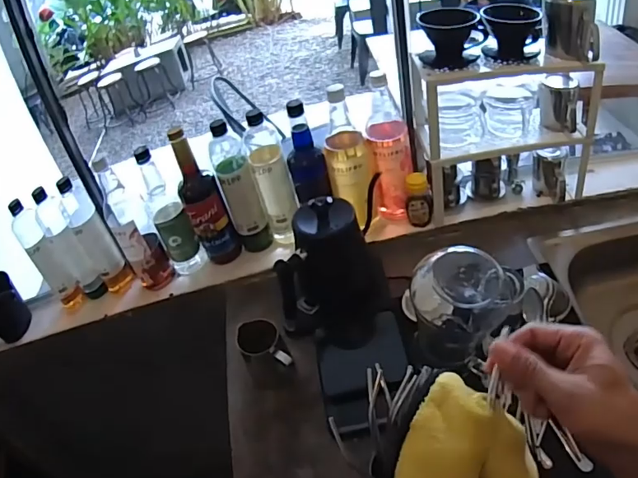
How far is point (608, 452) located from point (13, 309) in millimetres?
1138

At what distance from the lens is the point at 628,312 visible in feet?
2.850

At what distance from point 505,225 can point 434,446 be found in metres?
0.697

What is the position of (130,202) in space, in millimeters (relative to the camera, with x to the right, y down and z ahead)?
(-884, -188, 2236)

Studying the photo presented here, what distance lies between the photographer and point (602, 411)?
270 mm

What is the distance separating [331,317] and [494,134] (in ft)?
1.429

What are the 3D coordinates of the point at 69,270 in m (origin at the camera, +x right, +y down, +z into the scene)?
(-0.526, 0.046, 0.965)

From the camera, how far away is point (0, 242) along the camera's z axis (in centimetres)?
240.3

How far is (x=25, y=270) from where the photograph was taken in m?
2.536

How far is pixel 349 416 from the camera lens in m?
0.717

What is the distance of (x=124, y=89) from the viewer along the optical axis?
12.872 feet

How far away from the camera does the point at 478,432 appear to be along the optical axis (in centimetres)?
29.6

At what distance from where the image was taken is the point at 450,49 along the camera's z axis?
0.746 metres

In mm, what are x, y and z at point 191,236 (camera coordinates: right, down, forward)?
(-246, -9, 952)

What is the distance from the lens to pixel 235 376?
79.4 cm
